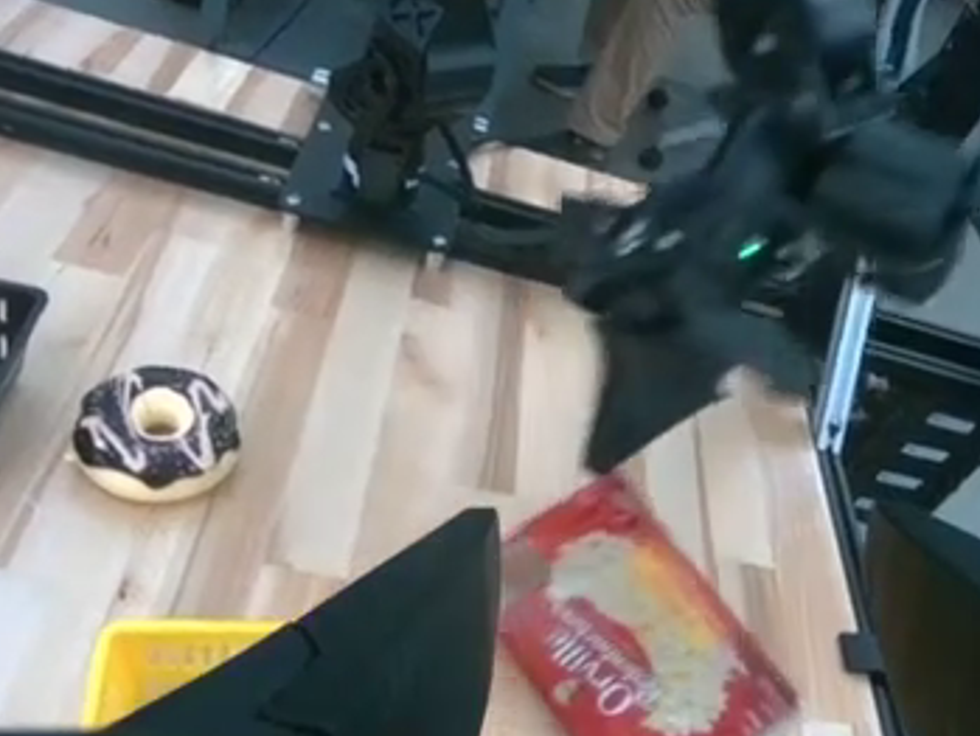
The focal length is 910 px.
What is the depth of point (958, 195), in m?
0.416
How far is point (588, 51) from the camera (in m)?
2.556
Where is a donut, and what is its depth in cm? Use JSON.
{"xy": [153, 439], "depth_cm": 46.9}
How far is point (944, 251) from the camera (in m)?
0.425
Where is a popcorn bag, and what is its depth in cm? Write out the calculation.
Location: (666, 692)
Endpoints: (557, 714), (714, 596)
Apparent span = sqrt((714 - 557)^2 + (714 - 596)^2) = 196 px
True span ≈ 10.7 cm
Depth = focal length * true span / apparent span = 910 * 10.7 / 196 = 49.7 cm
